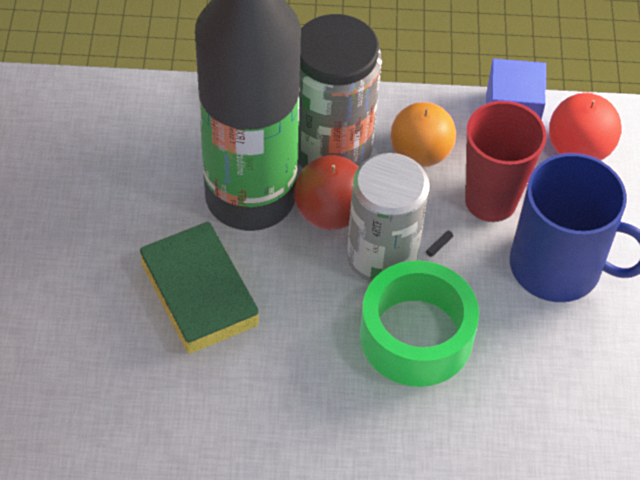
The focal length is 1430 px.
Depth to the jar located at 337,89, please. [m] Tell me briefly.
Maybe 1.28 m.
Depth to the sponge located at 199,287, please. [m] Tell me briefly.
Maybe 1.29 m.
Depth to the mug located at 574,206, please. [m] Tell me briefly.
Maybe 1.34 m.
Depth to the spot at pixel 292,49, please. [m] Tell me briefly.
Maybe 1.17 m.
